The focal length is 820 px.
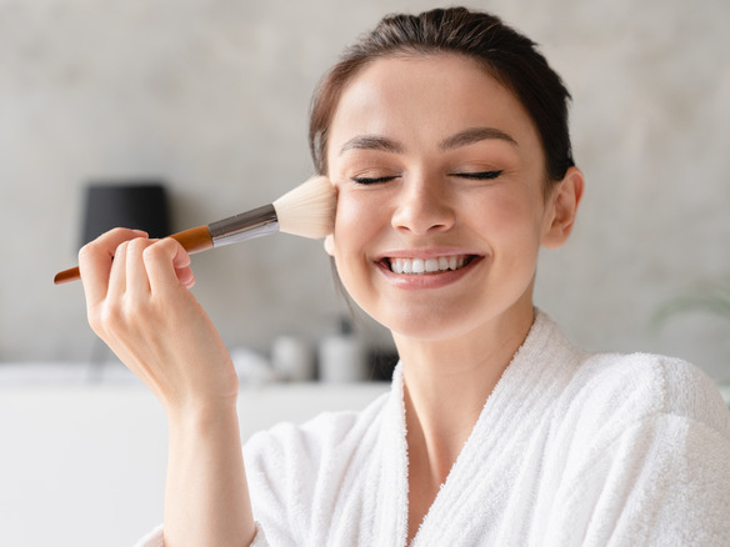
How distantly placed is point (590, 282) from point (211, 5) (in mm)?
1463

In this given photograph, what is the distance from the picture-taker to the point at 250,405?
1.90 m

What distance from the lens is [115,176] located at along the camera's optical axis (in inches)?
102

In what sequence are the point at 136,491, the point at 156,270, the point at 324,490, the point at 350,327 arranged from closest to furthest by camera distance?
1. the point at 156,270
2. the point at 324,490
3. the point at 136,491
4. the point at 350,327

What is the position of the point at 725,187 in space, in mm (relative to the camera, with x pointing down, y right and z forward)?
(-257, 1080, 2537)

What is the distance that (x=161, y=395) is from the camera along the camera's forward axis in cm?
78

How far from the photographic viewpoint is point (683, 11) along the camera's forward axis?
8.33ft

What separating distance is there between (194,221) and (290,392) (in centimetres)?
82

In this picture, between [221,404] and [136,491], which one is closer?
[221,404]

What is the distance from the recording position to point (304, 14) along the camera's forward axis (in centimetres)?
258

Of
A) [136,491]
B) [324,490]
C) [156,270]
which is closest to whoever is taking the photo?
[156,270]

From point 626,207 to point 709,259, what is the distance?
0.29 metres

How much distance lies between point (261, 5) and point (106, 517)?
5.36ft

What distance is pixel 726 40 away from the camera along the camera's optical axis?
2536mm

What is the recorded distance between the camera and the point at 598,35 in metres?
2.54

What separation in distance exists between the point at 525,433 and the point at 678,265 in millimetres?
1920

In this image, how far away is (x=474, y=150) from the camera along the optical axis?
0.79 meters

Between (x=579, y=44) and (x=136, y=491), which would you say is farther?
(x=579, y=44)

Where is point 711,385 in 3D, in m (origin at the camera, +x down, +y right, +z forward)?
(0.10, 0.30, 0.72)

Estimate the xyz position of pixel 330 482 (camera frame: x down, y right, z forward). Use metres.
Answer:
(0.23, -0.04, 0.92)

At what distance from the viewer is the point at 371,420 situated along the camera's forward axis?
1.01 meters

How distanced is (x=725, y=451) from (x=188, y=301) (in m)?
0.47

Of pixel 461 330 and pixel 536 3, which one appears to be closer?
pixel 461 330
